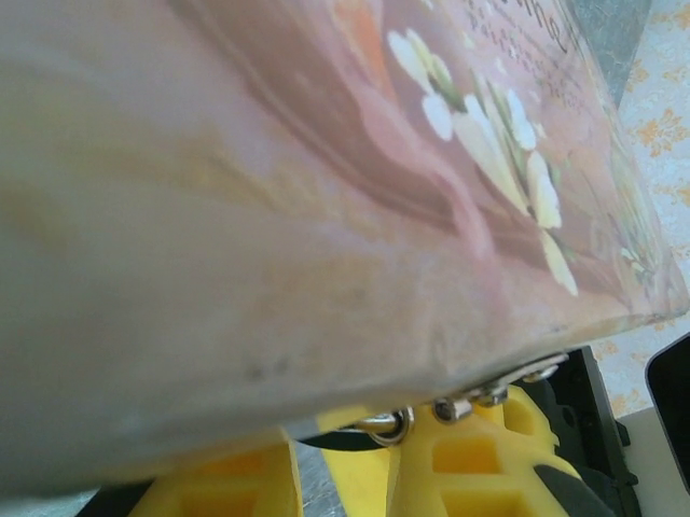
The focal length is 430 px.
distance camera the point at (x=633, y=379)
Report lengths in centimetres.
about 54.2 cm
Camera-wise, the point at (x=638, y=78) or the point at (x=401, y=451), which is closer?
the point at (x=401, y=451)
distance camera the point at (x=511, y=433)
Report lengths in centimetres.
about 7.1 cm
which is nearer, the point at (x=459, y=430) or the point at (x=633, y=416)
the point at (x=459, y=430)
Give an estimate of the distance between the point at (x=401, y=451) and the point at (x=459, y=430). Report lengths in centimetres.
about 1.3 cm
Guess how far the point at (x=212, y=473) is from the lens. Report lengths in centimetres.
about 6.1 cm
